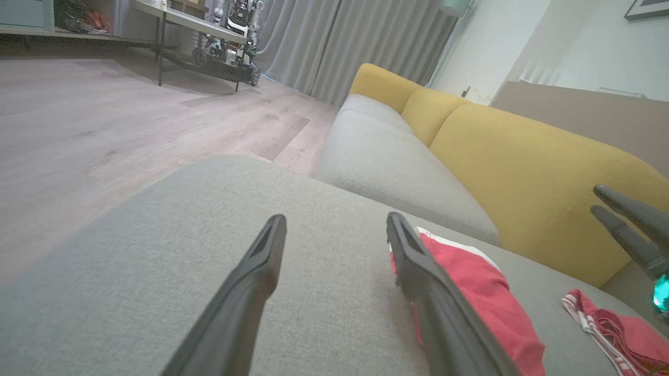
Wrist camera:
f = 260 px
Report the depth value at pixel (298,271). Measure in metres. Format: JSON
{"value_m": 0.280}
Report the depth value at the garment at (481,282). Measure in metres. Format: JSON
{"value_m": 0.289}
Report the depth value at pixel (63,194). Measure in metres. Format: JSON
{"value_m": 0.717}
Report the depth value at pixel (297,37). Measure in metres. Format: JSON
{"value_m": 3.382}
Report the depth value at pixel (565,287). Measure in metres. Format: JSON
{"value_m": 0.496}
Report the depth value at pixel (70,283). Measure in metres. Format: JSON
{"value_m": 0.198}
